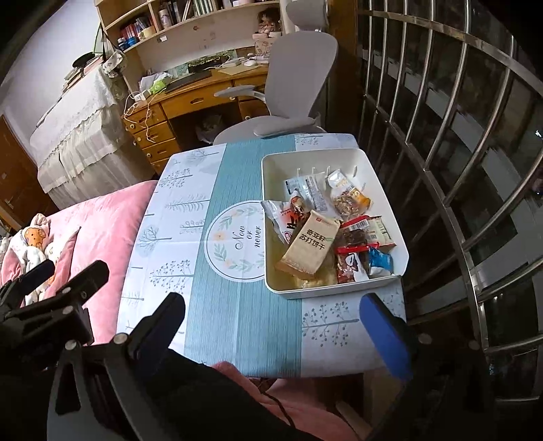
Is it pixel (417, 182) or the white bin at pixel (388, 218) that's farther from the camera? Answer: pixel (417, 182)
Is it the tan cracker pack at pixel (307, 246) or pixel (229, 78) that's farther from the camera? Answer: pixel (229, 78)
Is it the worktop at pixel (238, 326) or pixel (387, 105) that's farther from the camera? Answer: pixel (387, 105)
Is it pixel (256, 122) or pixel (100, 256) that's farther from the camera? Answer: pixel (256, 122)
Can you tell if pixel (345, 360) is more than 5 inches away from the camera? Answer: yes
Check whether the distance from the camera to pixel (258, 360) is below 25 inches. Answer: yes
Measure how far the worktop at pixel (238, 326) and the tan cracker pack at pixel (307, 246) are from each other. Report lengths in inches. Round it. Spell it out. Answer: eight inches
